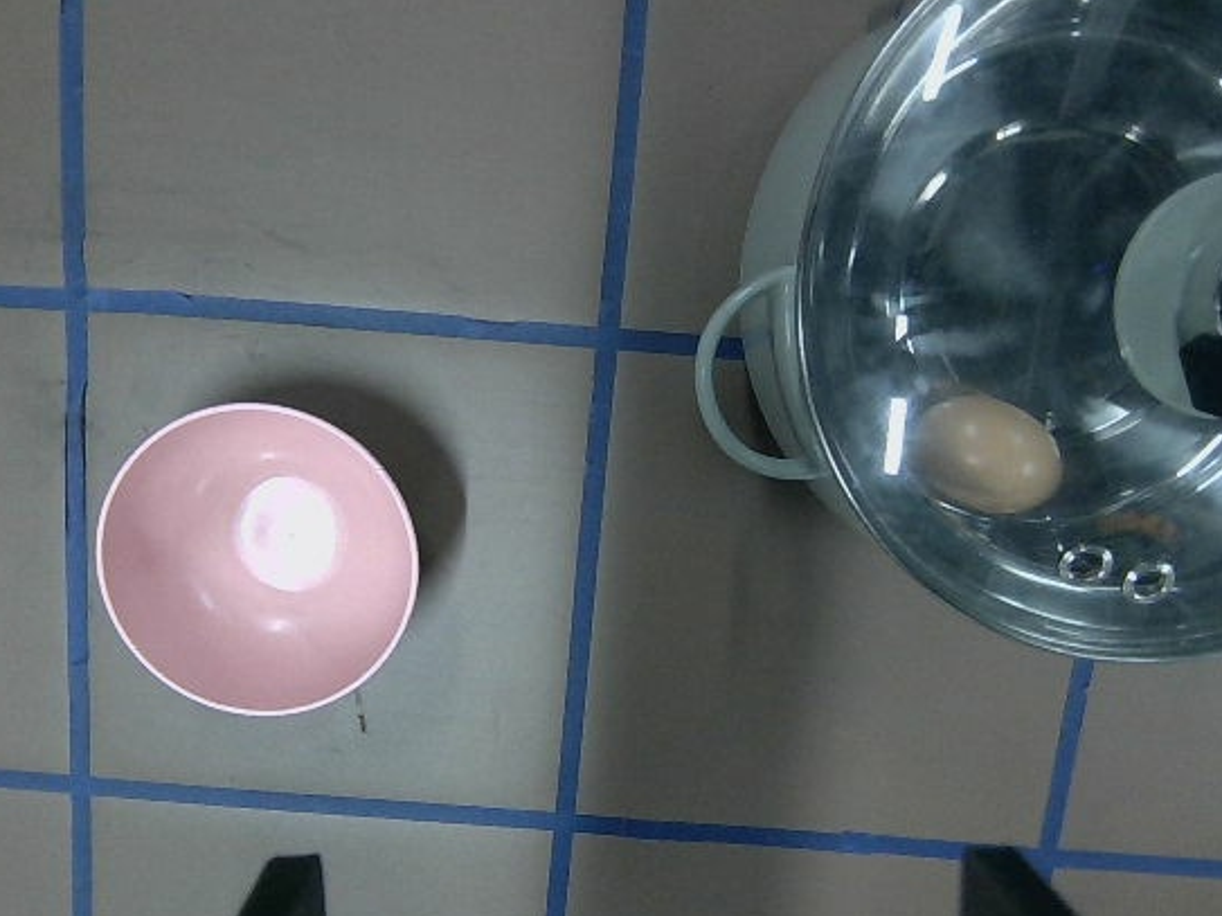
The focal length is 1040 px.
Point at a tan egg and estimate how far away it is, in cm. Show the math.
Location: (980, 453)
Edge pixels: (919, 423), (1054, 490)
Size in the image = sqrt((1054 - 919)**2 + (490 - 423)**2) = 151 px
True size ~ 5.7 cm
Depth = focal length * true size / size in the image = 1040 * 5.7 / 151 = 39.3 cm
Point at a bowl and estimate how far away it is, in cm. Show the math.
Location: (255, 532)
Edge pixels: (97, 559), (417, 559)
Size in the image = 417 - 97 = 320 px
True size ~ 13.3 cm
Depth = focal length * true size / size in the image = 1040 * 13.3 / 320 = 43.2 cm
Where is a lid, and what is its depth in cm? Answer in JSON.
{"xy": [1029, 226], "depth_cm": 40.4}
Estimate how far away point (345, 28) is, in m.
0.444
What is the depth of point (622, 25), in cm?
44.3
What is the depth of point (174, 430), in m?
0.425
